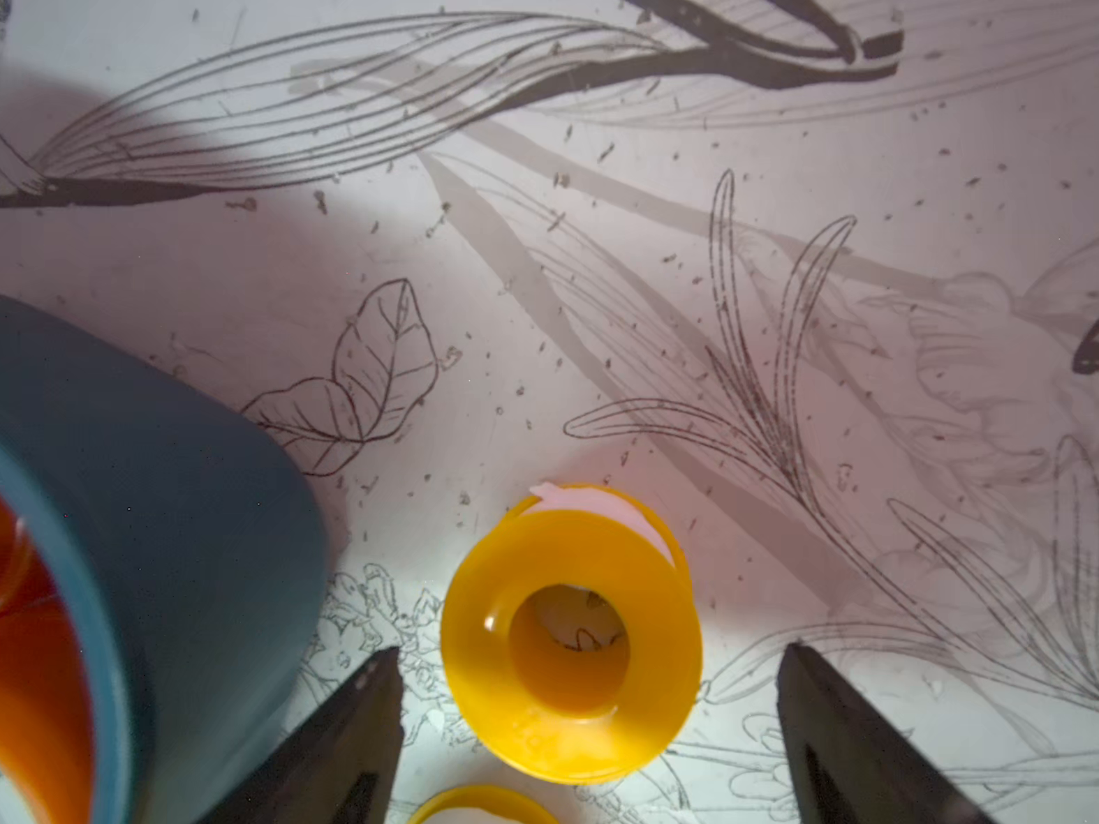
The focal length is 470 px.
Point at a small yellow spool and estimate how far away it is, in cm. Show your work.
Pixel: (577, 718)
Edge pixels: (552, 510), (590, 783)
Apparent span = √((590 − 552)² + (783 − 510)²) = 276 px
Real span ≈ 5.7 cm
Depth = focal length × real span ÷ apparent span = 470 × 5.7 ÷ 276 = 9.7 cm
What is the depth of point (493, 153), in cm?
12.0
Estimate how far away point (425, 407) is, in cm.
12.6
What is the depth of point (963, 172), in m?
0.11
